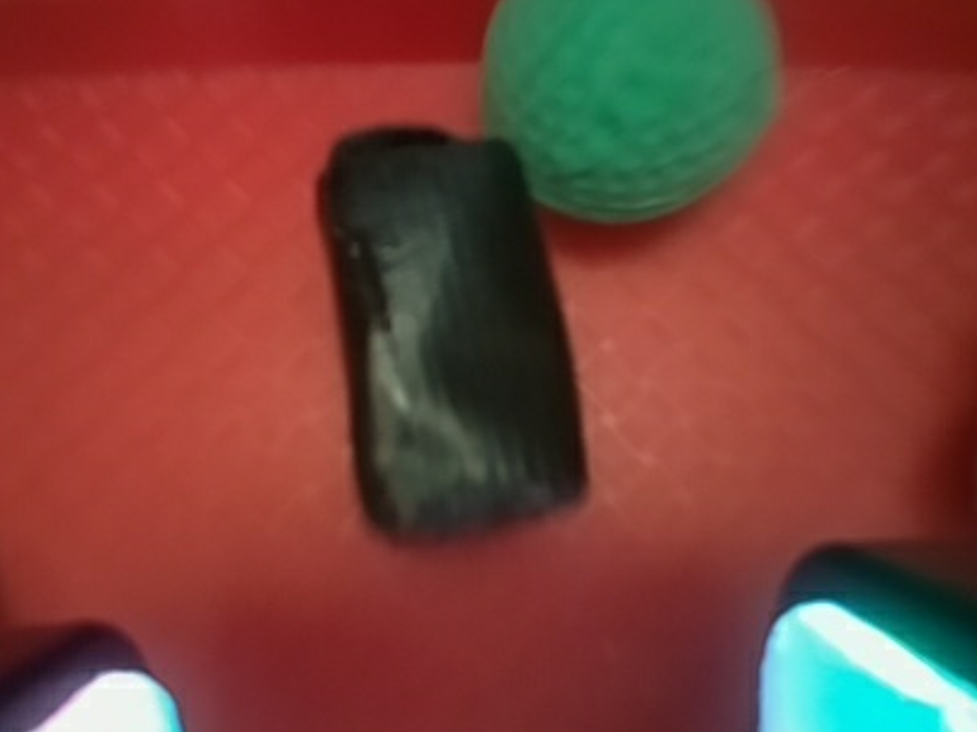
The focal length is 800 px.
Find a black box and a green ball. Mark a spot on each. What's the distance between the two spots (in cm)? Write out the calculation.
Black box: pixel (449, 338), depth ≈ 8.0 cm
Green ball: pixel (636, 69), depth ≈ 9.4 cm
Difference across the image ≈ 3.9 cm
Depth difference = 9.4 − 8.0 = 1.4 cm
Straight-line distance = √(difference across the image² + depth difference²) = √(3.9² + 1.4²) = 4.1 cm
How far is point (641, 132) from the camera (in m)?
0.095
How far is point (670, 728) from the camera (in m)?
0.116
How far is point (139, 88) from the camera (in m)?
0.130
